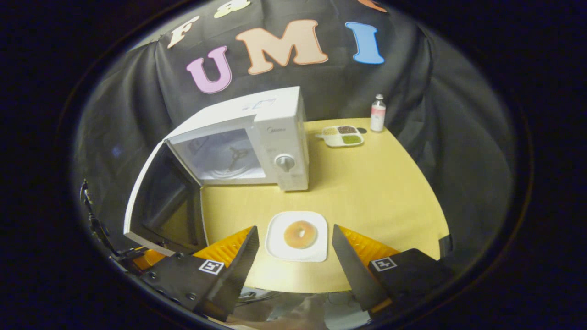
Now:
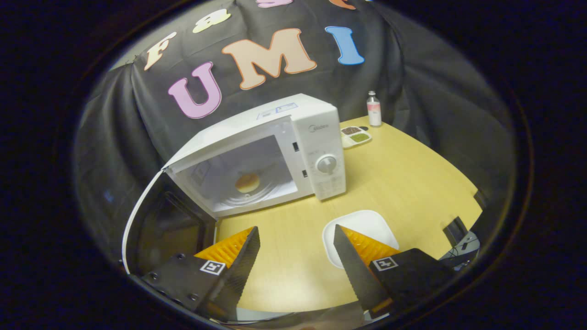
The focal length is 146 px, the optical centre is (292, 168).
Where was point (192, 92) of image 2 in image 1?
[207, 70]
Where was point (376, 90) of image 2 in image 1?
[388, 94]
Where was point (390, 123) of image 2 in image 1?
[397, 132]
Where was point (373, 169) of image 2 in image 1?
[345, 175]
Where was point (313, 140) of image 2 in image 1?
[272, 139]
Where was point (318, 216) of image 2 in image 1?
[276, 204]
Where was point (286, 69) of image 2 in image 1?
[295, 60]
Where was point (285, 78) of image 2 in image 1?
[293, 68]
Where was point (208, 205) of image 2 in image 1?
[196, 172]
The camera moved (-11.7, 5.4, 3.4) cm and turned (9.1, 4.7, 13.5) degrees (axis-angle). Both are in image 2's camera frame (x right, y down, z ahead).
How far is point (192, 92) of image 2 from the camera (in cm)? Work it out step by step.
Match in image 1: (207, 70)
Lens distortion: too large to triangulate
Depth by eye: about 50.6 cm
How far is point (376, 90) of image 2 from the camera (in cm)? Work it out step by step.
Match in image 1: (388, 94)
Lens distortion: too large to triangulate
Depth by eye: about 60.7 cm
